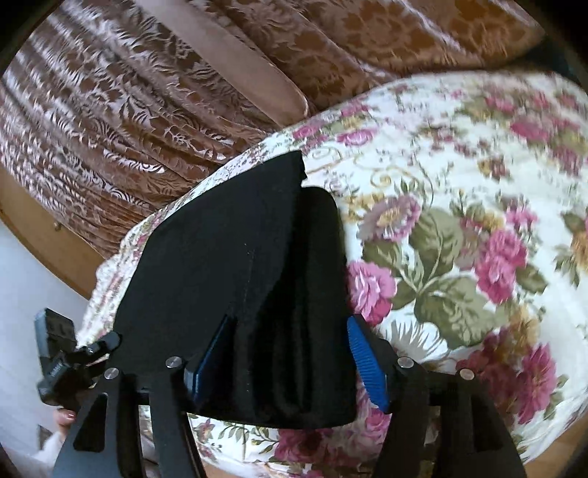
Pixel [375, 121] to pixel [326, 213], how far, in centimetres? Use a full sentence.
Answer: The direct distance between pixel [375, 121] and pixel [326, 213] works out to 23.2 centimetres.
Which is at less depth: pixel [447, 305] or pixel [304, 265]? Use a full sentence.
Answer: Out of pixel [447, 305] and pixel [304, 265], closest to the camera is pixel [447, 305].
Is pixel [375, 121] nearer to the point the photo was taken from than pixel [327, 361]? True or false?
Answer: False.
